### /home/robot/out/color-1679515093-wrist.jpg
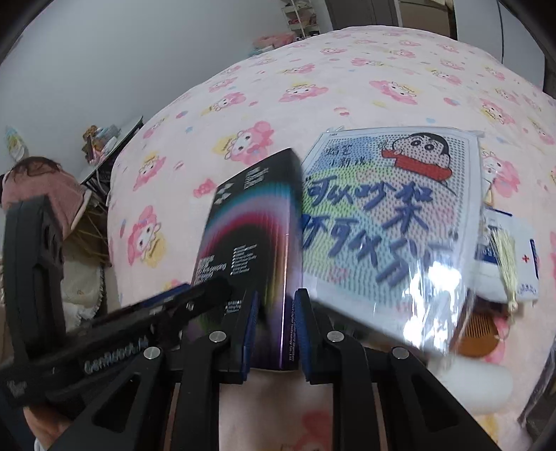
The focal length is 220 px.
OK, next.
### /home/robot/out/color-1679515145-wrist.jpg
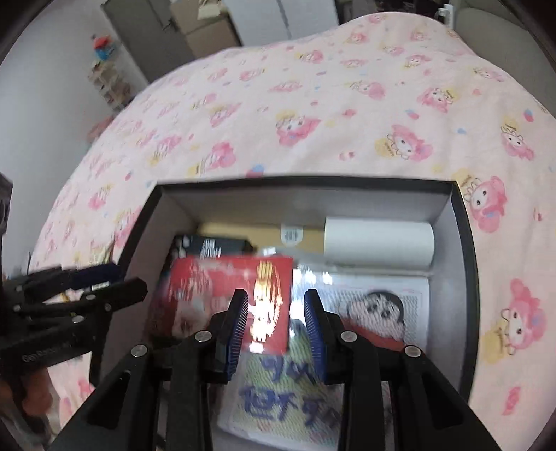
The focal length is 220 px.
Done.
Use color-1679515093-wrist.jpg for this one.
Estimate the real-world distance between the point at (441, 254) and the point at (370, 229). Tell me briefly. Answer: About 4.9 centimeters, straight-line.
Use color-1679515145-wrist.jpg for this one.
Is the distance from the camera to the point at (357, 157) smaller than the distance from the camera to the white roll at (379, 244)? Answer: no
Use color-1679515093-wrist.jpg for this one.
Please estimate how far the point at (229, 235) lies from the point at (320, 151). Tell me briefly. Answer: 12.4 centimeters or so.
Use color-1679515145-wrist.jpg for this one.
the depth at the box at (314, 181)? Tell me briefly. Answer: It's roughly 16.7 centimeters from the lens.
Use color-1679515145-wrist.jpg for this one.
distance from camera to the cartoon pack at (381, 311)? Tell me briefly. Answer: It's about 15.5 centimeters away.
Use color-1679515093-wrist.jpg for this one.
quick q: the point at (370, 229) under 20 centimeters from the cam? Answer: yes
